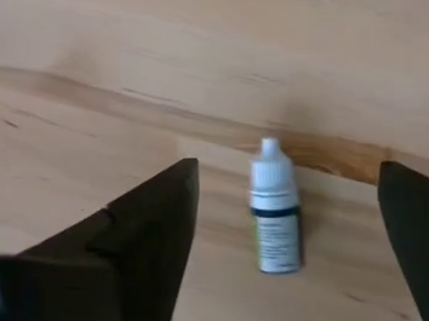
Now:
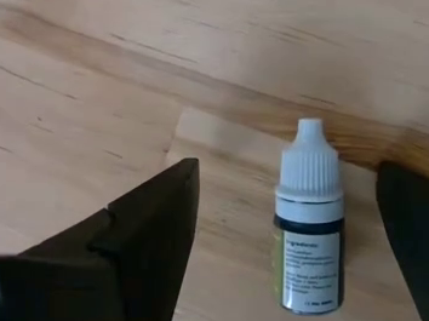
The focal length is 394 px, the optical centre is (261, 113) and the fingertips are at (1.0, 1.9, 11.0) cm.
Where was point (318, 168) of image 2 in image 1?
[277, 172]
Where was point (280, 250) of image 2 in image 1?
[256, 230]
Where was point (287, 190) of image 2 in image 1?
[257, 188]
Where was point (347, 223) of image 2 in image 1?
[302, 208]
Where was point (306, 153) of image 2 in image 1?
[268, 162]
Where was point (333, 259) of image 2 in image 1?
[293, 234]
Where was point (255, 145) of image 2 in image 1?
[230, 159]
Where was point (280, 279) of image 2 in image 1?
[257, 251]
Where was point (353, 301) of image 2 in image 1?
[312, 263]
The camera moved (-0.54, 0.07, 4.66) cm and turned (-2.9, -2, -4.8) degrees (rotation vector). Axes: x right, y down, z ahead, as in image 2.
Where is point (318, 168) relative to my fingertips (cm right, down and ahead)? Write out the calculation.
Same point in image 1: (277, 172)
Lens distortion: small
Without the rotation = (277, 172) rotated by (2.9, 2, 4.8) degrees = (286, 154)
Shift in x = 286 - 318 = -32 px
Pixels from centre = 286 - 261 = 25 px
Depth = (focal length * move right - pixels from centre * move ahead) / shift = (394 * (-0.54) - 25 * 4.66) / (-32) = (-212.76 - 116.5) / (-32) = -329.26 / (-32) = 10.3 cm
Right of the camera = (x - centre x) * depth / focal length = (318 - 261) * 10.3 / 394 = 1.5 cm
Down from the camera = (y - centre y) * depth / focal length = (168 - 113) * 10.3 / 394 = 1.4 cm
From the fingertips = (right, down, depth) - fingertips = (1.5, 1.4, 10.3) - (1.0, 1.9, 11.0) = (0.5, -0.5, -0.7) cm
Between the fingers? yes
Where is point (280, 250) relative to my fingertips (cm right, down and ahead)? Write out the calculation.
Same point in image 1: (256, 230)
Lens distortion: small
Without the rotation = (256, 230) rotated by (2.9, 2, 4.8) degrees = (261, 208)
Shift in y = 208 - 250 = -42 px
Pixels from centre = 208 - 113 = 95 px
Depth = (focal length * move down - pixels from centre * move ahead) / shift = (394 * 0.07 - 95 * 4.66) / (-42) = (27.58 - 442.7) / (-42) = -415.12 / (-42) = 9.9 cm
Right of the camera = (x - centre x) * depth / focal length = (280 - 261) * 9.9 / 394 = 0.5 cm
Down from the camera = (y - centre y) * depth / focal length = (250 - 113) * 9.9 / 394 = 3.4 cm
From the fingertips = (right, down, depth) - fingertips = (0.5, 3.4, 9.9) - (1.0, 1.9, 11.0) = (-0.5, 1.5, -1.1) cm
Between the fingers? maybe
